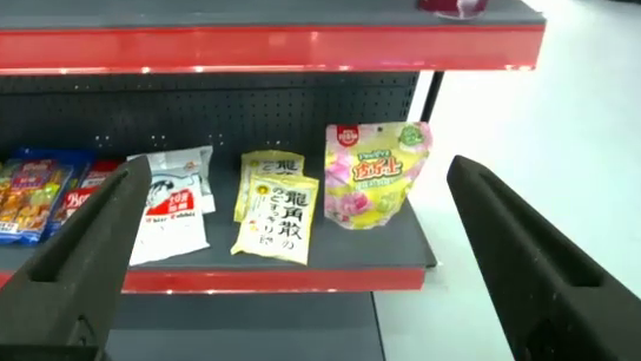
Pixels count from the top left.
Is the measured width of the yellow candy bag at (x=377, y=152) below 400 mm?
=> yes
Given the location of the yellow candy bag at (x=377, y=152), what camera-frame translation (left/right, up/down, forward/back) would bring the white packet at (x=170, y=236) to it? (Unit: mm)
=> 350 mm right, 143 mm up, 60 mm back
